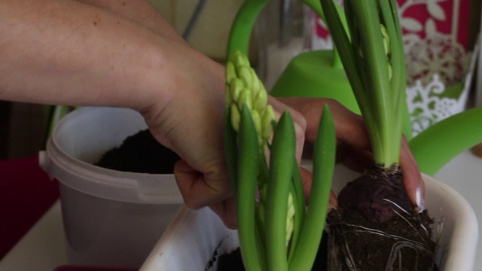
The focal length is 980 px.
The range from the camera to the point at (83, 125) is 111 cm.
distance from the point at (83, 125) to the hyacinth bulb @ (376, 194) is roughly 42 cm
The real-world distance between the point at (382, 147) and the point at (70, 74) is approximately 27 cm.
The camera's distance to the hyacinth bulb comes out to 80 cm.
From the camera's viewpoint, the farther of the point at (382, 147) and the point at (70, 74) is the point at (382, 147).
